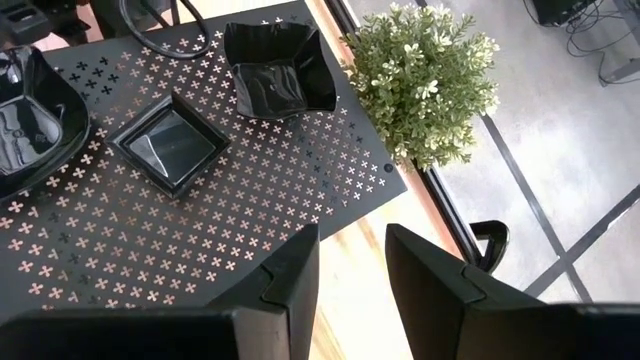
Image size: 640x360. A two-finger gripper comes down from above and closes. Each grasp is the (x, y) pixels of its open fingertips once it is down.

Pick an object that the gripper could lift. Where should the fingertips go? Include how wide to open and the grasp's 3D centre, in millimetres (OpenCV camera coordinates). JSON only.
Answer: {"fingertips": [[130, 111], [215, 184]], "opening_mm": 86, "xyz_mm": [-120, -26, 255]}

